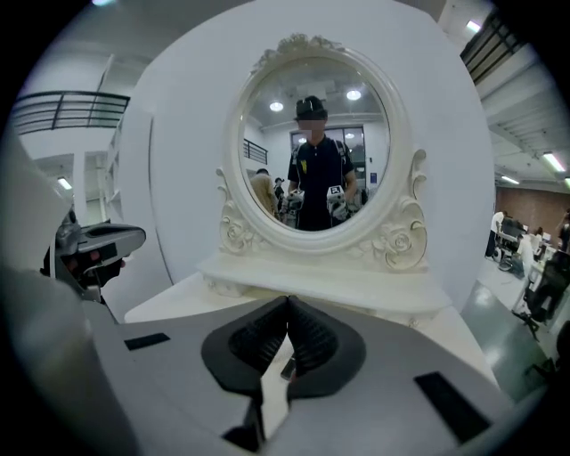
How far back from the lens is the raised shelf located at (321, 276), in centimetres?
roughly 34.4cm
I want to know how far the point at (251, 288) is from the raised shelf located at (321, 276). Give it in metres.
roughly 0.248m
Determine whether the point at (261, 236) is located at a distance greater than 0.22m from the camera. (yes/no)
yes
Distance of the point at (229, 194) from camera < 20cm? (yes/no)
no
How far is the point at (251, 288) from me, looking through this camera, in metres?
roughly 0.438m
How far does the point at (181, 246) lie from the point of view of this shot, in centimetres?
roughly 74.2cm
